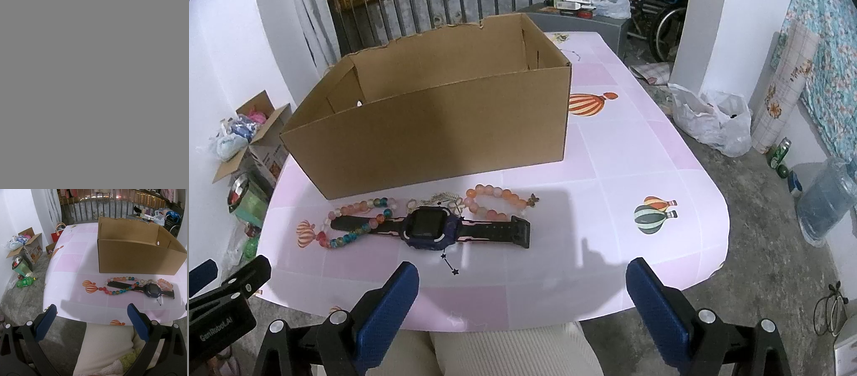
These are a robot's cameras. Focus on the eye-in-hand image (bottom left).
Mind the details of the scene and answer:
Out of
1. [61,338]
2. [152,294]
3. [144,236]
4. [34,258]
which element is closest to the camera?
[152,294]

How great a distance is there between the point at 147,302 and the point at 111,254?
15.9 centimetres

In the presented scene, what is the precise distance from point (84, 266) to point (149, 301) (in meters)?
0.229

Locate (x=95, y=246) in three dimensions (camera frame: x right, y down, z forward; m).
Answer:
(0.010, -0.152, 0.352)

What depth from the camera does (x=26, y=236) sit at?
84.2cm

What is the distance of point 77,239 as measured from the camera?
0.407 metres

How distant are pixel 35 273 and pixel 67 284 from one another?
3.243ft

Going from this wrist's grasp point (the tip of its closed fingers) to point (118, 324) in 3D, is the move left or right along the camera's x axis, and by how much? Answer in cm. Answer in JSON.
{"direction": "right", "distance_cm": 6.2}

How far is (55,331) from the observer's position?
594 mm

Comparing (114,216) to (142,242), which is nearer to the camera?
(142,242)

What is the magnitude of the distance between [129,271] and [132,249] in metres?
0.086

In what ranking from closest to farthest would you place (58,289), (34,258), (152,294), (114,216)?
(152,294) → (58,289) → (34,258) → (114,216)

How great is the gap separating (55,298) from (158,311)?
29.2 cm

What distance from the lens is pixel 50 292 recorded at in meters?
0.251

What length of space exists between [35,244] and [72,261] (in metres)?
1.150

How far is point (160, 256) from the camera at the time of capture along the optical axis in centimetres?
17.8

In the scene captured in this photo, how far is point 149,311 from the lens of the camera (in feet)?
0.624

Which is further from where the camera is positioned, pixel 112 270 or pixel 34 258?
pixel 34 258

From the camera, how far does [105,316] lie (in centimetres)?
20.1

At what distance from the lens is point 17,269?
2.548 ft

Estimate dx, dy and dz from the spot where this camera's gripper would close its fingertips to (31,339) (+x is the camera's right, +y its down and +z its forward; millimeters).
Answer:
(-43, 10, -88)

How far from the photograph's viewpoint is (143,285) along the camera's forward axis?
0.746 ft

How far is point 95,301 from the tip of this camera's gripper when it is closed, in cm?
9.2

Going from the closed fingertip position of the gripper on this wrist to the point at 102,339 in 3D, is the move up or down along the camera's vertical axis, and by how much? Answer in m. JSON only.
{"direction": "down", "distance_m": 0.107}

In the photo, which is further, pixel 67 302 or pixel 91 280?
pixel 91 280

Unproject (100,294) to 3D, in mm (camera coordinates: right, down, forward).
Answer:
(18, 32, 230)

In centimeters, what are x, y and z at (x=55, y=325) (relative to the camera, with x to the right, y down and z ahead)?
(-31.6, 35.7, 62.6)
